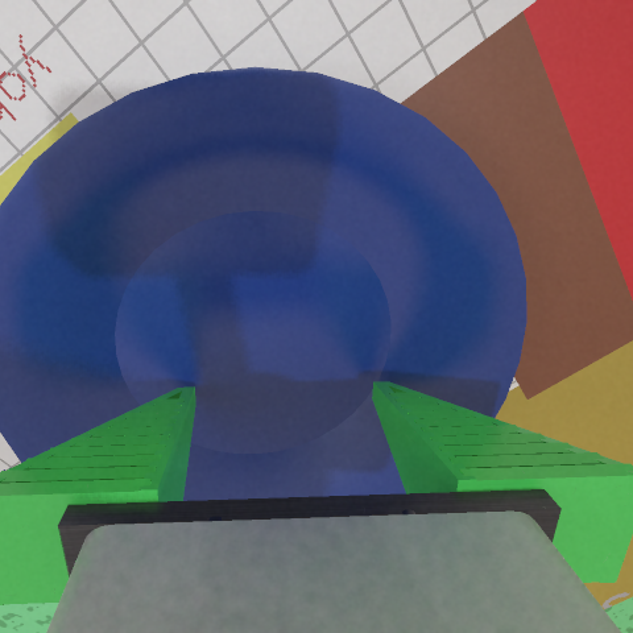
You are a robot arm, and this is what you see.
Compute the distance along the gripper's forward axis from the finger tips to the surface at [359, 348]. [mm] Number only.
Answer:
6
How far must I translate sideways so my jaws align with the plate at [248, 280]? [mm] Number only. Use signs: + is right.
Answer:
-11
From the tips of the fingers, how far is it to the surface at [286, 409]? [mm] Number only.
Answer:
12
